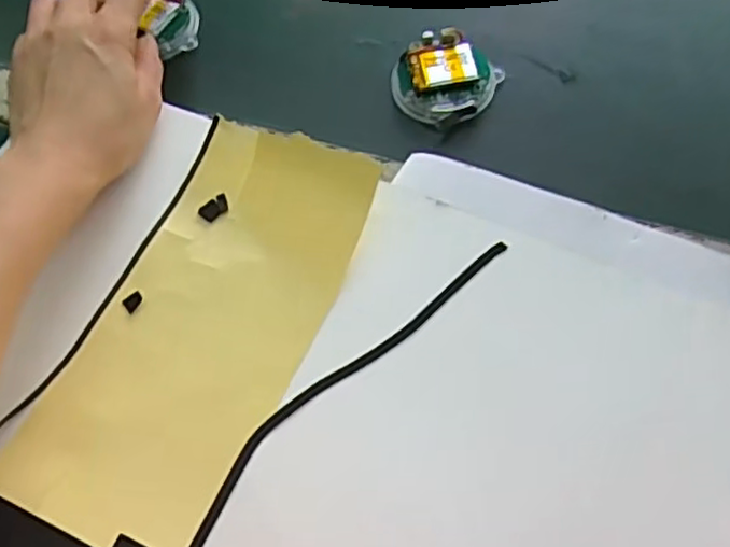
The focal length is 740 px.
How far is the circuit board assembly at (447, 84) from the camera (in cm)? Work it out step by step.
Endpoints: (408, 45), (483, 111)
True span ≈ 5.9 cm
Apparent span = √((483 − 408)² + (111 − 45)²) = 100 px
Distance = focal length × true span ÷ apparent span = 740 × 5.9 ÷ 100 = 43.7 cm
